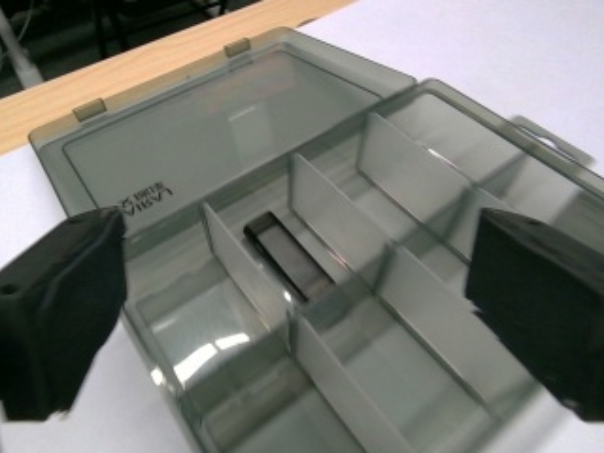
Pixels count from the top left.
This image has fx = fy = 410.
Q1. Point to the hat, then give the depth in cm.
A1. I can't spot any hat.

